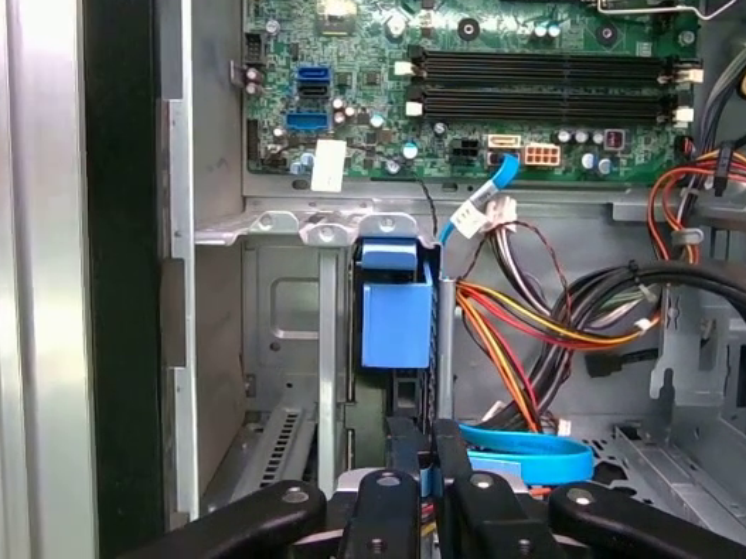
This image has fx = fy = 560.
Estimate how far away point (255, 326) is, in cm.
32.6
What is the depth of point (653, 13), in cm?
29.8
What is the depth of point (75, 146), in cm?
32.1
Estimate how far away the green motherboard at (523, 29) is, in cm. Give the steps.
Real size: about 24.2 cm
Edges: (246, 26), (696, 32)
Size in the image = sqrt((696 - 246)^2 + (32 - 26)^2) = 450 px
Distance from the camera = focal length * real size / size in the image = 560 * 24.2 / 450 = 30.1 cm
